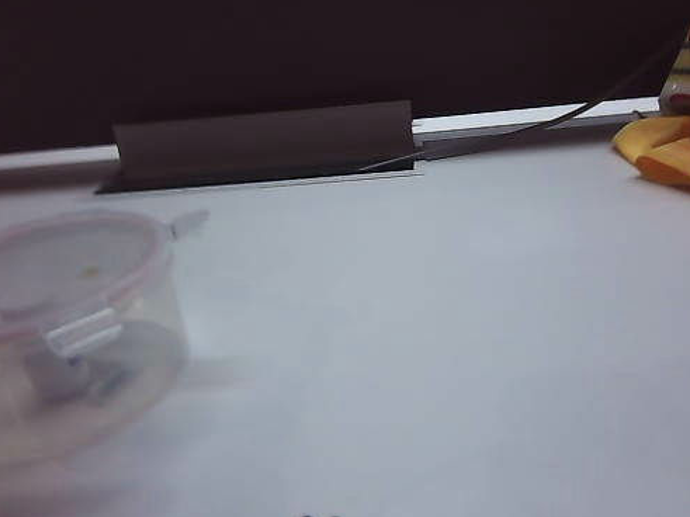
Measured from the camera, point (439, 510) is 28.6 cm away.
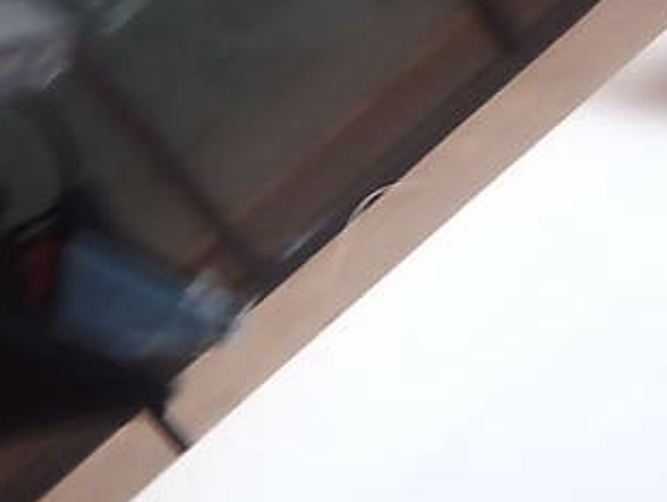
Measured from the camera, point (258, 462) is 75.4 cm away.
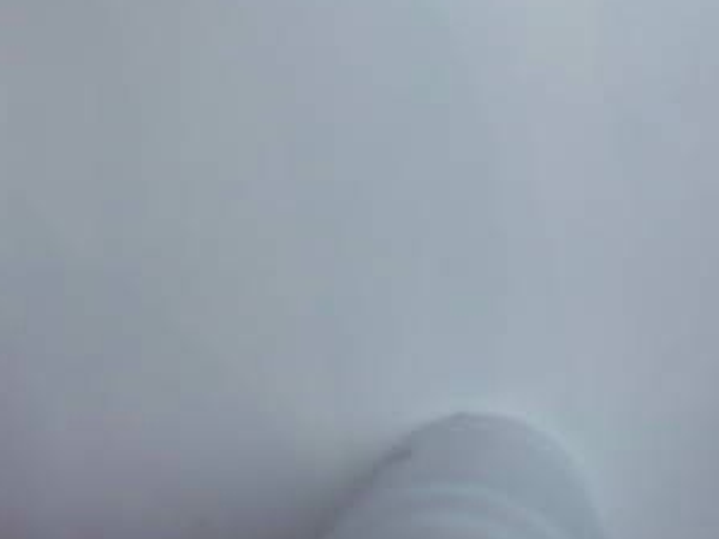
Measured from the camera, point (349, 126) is 15.5 cm away.
